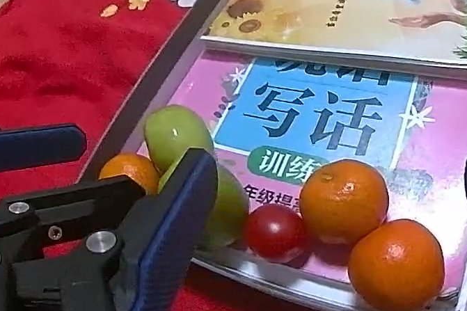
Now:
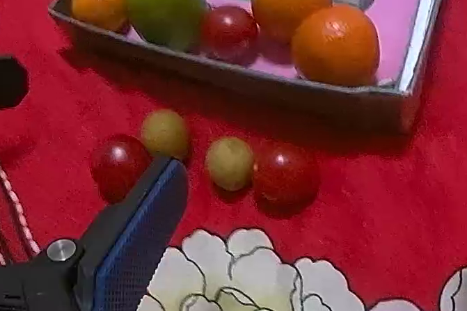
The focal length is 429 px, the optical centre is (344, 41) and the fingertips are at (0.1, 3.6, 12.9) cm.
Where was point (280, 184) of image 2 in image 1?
out of view
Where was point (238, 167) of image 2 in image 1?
out of view
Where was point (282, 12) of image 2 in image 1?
[334, 223]
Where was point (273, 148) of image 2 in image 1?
out of view
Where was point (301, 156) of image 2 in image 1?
out of view
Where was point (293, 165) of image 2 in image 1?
out of view
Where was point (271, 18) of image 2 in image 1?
[323, 228]
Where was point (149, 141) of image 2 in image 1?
out of view
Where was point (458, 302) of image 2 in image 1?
out of view
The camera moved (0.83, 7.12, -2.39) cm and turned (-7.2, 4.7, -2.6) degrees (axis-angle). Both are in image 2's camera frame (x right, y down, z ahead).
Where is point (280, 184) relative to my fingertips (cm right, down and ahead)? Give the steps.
Same point in image 1: out of view, so can't triangulate
Estimated depth ≈ 16.9 cm
Right of the camera ≈ -2.6 cm
Down from the camera ≈ 5.9 cm
From the fingertips = (right, down, depth) − fingertips = (-2.6, 5.9, 16.9) − (0.1, 3.6, 12.9) = (-2.7, 2.3, 4.0) cm
Between the fingers? no
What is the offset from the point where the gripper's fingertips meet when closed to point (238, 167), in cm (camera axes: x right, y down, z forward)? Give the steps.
Same point in image 1: out of view, so can't triangulate
Estimated depth ≈ 17.8 cm
Right of the camera ≈ -4.6 cm
Down from the camera ≈ 5.5 cm
From the fingertips = (right, down, depth) − fingertips = (-4.6, 5.5, 17.8) − (0.1, 3.6, 12.9) = (-4.7, 1.9, 4.9) cm
Between the fingers? no
